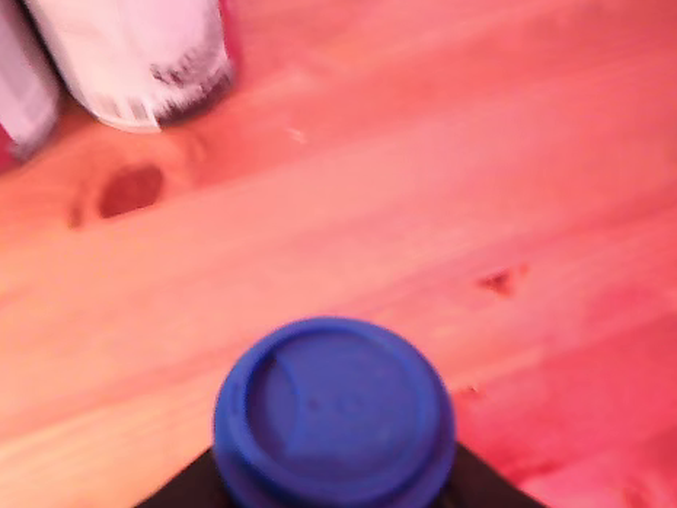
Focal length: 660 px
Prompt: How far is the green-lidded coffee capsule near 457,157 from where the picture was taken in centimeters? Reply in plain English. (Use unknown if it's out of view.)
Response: unknown

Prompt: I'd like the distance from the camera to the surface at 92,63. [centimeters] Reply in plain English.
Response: As far as I can tell, the surface at 92,63 is 29.6 cm from the camera.

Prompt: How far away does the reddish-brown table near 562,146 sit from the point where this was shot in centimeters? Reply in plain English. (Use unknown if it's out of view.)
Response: The camera sees the reddish-brown table near 562,146 at a depth of 35.0 cm.

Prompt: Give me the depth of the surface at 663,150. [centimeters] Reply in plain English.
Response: The distance from the camera to the surface at 663,150 is 35.1 cm.

